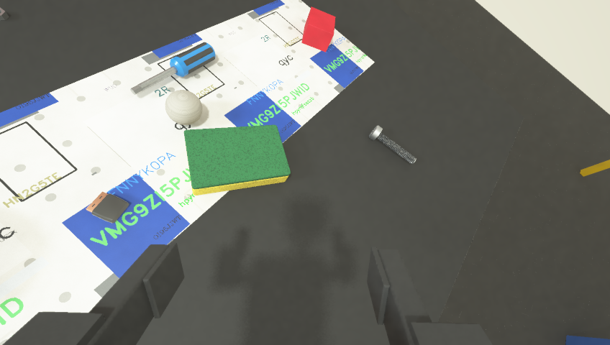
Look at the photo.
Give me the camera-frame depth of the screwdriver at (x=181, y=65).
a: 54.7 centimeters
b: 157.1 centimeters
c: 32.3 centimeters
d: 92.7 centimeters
c
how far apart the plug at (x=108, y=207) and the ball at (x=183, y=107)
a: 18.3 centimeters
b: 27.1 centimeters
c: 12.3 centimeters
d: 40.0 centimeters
c
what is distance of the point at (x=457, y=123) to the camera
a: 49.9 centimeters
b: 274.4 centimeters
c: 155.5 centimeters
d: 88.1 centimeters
a
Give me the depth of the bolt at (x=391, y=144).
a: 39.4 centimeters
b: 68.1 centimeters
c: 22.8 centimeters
a
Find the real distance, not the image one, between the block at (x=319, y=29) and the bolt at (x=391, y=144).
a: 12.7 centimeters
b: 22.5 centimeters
b
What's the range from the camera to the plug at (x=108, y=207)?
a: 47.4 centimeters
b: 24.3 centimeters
b
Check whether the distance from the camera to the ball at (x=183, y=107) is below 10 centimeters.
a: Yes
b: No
b
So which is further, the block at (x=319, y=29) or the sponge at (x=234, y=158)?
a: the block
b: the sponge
a
